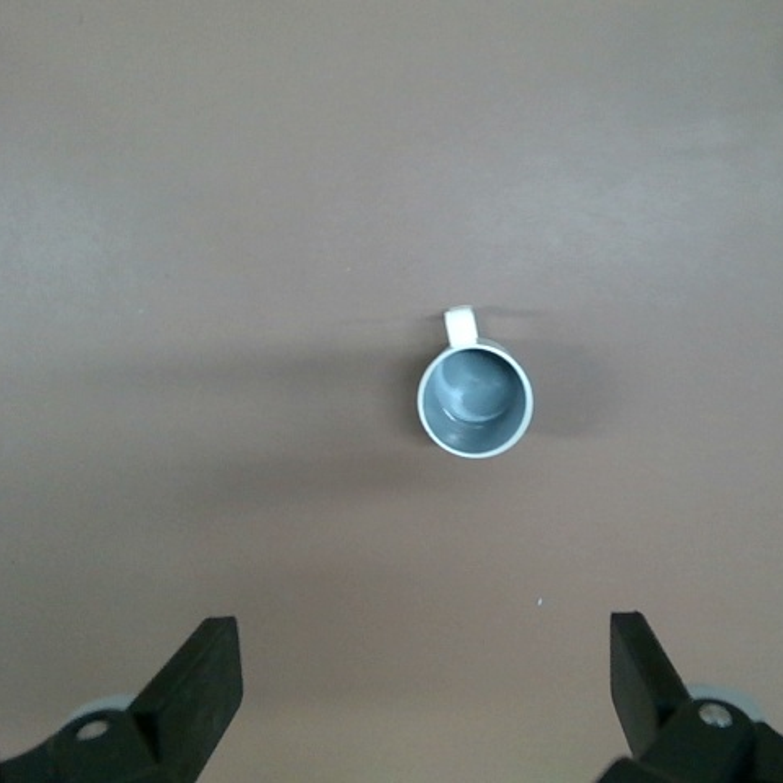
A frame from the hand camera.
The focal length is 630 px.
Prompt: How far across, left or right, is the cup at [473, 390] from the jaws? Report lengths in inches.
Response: 0.7 to the right

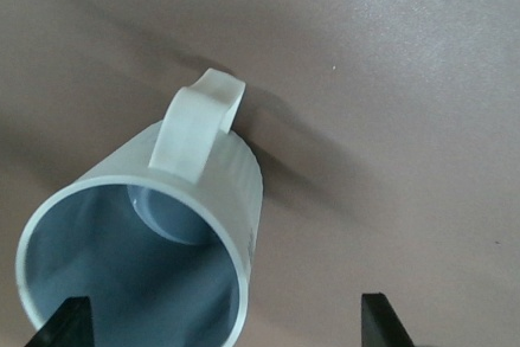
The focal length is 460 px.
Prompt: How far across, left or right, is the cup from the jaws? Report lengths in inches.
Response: 1.8 to the left

